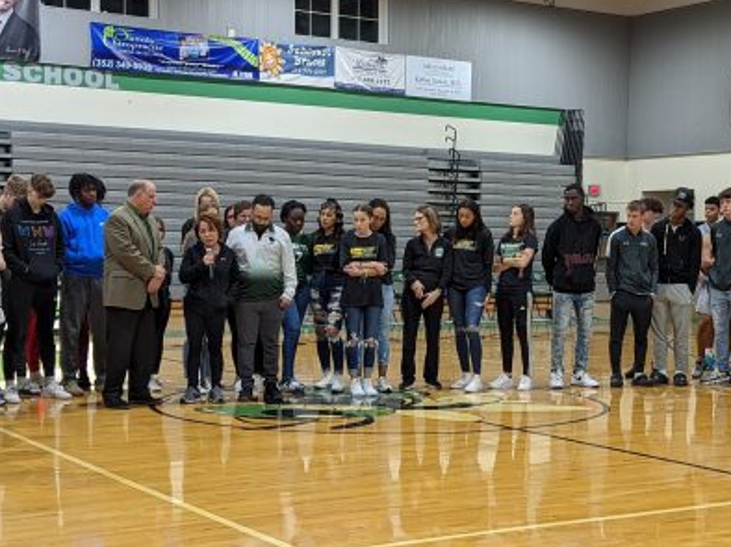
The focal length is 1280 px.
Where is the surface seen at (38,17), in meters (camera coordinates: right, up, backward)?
(-5.16, 4.04, -20.91)

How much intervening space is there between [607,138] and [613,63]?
159 centimetres

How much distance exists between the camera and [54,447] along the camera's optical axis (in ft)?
23.5

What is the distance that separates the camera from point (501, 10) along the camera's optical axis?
25622mm

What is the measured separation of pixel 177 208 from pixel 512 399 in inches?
513

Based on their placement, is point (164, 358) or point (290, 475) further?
point (164, 358)

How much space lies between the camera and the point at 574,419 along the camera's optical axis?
8.33 metres

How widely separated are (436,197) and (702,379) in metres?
13.5

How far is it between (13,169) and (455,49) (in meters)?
9.04

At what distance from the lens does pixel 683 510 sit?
542 centimetres

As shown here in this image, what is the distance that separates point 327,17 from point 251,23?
1.61m

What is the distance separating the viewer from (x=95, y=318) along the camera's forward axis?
932 centimetres

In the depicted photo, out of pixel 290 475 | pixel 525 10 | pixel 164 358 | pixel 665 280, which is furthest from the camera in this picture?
pixel 525 10

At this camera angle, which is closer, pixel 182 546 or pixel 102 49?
pixel 182 546

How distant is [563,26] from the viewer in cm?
2649

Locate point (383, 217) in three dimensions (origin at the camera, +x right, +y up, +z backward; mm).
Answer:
(132, 409, -9461)

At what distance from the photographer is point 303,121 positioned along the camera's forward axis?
76.1ft

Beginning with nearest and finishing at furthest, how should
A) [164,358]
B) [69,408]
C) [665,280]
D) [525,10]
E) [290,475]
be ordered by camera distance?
[290,475], [69,408], [665,280], [164,358], [525,10]

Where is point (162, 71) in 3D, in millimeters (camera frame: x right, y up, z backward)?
(-3379, 3375, -21897)

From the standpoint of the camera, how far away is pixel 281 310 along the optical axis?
9081 millimetres

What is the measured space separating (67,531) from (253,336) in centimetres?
403

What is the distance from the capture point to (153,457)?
682cm

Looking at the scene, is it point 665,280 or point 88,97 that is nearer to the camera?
point 665,280
